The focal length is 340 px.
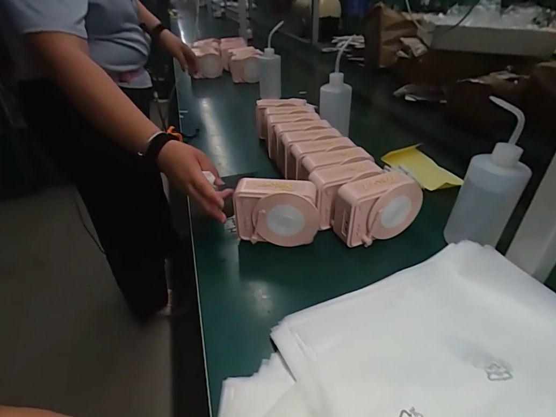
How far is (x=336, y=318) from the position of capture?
42.1cm

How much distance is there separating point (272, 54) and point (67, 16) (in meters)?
0.66

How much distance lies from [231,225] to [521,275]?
1.415ft

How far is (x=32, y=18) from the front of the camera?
0.55 meters

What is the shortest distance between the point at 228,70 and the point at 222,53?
2.80 inches

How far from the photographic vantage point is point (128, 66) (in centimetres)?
83.9

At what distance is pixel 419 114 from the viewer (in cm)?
117.3

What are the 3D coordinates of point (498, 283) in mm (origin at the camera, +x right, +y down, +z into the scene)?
(281, 95, 433)

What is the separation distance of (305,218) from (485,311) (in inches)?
10.34

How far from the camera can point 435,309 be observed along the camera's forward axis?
0.43m

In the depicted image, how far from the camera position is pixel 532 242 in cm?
41.3

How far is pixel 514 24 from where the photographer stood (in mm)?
1096

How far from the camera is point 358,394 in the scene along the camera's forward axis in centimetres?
33.7

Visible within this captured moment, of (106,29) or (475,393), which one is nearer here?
(475,393)

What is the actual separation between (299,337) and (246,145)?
134.7cm

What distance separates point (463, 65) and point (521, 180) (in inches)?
31.46

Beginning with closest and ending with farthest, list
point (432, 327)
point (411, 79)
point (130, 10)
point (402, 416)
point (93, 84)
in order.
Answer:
point (402, 416) → point (432, 327) → point (93, 84) → point (130, 10) → point (411, 79)

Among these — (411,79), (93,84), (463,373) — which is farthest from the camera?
(411,79)

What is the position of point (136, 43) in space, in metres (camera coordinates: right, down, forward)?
(-0.349, -0.407, 0.836)

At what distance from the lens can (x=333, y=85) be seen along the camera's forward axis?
0.82 m

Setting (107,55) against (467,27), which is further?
(467,27)

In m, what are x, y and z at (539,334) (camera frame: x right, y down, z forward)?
(0.290, 0.139, 0.376)

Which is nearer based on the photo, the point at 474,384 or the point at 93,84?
the point at 474,384
